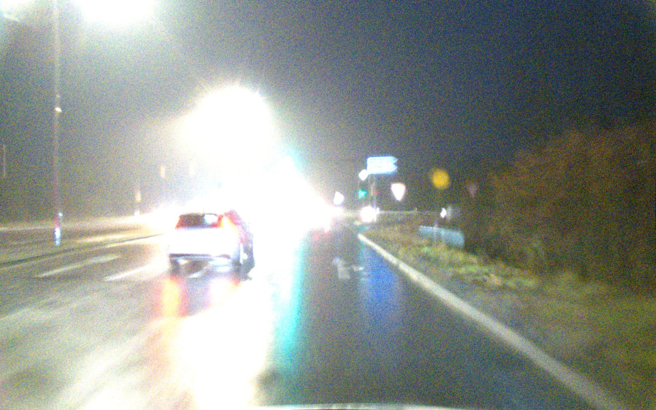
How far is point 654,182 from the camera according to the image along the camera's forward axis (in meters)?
10.7

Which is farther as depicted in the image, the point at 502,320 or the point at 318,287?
the point at 318,287

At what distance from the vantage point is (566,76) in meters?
32.5

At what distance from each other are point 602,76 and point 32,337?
117 ft

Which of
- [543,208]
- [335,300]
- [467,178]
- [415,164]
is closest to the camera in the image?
[335,300]

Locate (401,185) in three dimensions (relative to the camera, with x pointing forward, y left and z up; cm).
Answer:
(4906, -603, 140)

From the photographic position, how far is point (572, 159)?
12.8m

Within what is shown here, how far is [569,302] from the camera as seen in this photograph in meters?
7.34

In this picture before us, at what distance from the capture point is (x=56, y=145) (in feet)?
60.6

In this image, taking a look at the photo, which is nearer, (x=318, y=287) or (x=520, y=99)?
(x=318, y=287)

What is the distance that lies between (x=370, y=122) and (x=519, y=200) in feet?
111

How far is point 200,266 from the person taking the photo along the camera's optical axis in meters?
12.5

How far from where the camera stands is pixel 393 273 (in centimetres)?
4869

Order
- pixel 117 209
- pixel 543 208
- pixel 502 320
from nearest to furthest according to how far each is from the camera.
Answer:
1. pixel 502 320
2. pixel 543 208
3. pixel 117 209

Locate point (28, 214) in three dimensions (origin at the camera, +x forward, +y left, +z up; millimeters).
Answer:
(61669, 34126, -1403)

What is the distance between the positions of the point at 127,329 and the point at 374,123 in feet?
141

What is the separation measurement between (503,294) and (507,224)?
24.1 feet

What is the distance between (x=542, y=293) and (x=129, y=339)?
585 centimetres

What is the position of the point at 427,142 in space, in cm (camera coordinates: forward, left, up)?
(4832, -826, 490)

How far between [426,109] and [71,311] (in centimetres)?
4253

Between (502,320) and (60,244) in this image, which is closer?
(502,320)

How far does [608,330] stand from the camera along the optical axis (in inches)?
233

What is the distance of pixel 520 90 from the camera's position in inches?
1468
